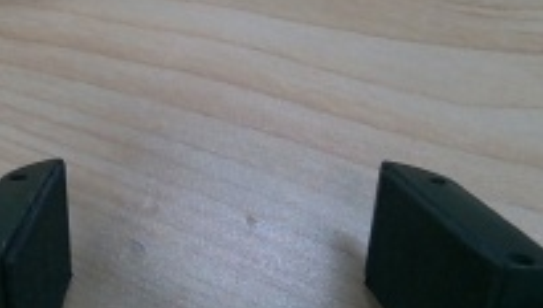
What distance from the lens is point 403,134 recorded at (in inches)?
5.06

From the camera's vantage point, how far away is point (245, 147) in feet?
0.40

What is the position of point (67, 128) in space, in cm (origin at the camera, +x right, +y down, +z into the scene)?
(-4.3, -0.5, 11.7)

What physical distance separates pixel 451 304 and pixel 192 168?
0.190 ft

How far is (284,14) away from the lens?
0.14 m

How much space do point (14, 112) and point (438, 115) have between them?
3.59 inches

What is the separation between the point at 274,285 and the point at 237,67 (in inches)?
1.99

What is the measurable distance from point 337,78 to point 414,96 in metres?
0.02

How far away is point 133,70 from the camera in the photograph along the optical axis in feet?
0.42

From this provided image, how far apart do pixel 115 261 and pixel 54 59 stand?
51 millimetres

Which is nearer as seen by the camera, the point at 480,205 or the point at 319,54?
the point at 480,205

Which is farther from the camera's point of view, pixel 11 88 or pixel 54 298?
pixel 11 88

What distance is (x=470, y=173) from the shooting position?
0.13m

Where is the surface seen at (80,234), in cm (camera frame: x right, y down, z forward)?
(-3.6, 1.5, 10.6)

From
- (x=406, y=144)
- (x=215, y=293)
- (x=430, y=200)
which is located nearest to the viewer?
(x=430, y=200)

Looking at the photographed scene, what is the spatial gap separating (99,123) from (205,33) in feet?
0.11

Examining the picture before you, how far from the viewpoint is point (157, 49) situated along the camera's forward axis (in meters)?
0.13

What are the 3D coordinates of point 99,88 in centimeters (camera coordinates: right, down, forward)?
(-3.8, -1.4, 12.3)

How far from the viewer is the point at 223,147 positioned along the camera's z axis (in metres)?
0.12

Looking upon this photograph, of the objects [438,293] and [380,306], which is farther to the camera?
[380,306]

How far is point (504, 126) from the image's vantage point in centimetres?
13.4

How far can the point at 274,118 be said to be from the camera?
12.6 cm

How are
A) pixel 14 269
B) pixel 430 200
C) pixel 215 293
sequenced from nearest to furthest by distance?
pixel 14 269 → pixel 430 200 → pixel 215 293
